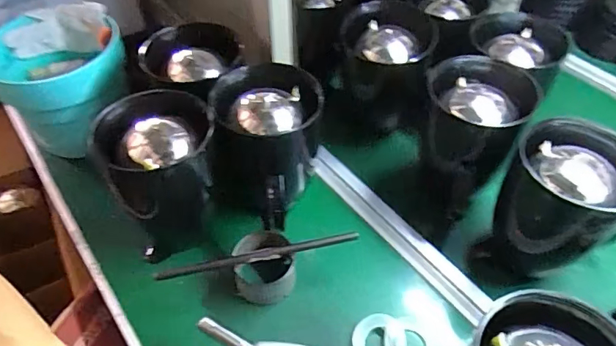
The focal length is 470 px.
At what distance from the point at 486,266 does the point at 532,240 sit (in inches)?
3.44

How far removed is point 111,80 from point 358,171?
40.9 cm

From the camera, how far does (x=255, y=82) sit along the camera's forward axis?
581 mm

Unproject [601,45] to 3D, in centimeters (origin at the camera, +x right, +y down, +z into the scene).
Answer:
(57.6, -25.0, 91.3)

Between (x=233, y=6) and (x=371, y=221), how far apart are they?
1.591 ft

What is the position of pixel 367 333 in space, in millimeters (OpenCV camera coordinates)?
(70, 188, 542)

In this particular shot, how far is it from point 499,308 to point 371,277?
9.90 inches

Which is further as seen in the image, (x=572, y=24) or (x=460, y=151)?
(x=572, y=24)

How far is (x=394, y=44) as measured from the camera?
671 mm

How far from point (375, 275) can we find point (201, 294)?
0.756ft

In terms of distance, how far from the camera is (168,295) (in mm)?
611

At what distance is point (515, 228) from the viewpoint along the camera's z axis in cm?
55.8

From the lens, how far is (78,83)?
642mm

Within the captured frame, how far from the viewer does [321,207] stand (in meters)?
0.664

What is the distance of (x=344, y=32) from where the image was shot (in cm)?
73.6

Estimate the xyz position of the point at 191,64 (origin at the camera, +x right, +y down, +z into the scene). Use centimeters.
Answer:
(-15.9, -14.7, 63.1)

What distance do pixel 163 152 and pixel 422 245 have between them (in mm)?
356

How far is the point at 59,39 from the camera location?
744 millimetres

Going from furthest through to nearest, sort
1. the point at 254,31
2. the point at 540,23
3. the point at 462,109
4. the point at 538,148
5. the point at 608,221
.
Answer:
the point at 254,31 → the point at 540,23 → the point at 462,109 → the point at 538,148 → the point at 608,221

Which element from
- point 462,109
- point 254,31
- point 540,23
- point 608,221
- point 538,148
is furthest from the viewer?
point 254,31

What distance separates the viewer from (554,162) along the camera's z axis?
51.4 centimetres

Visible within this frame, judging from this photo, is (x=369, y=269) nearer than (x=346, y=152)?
Yes

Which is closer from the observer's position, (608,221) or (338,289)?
(608,221)
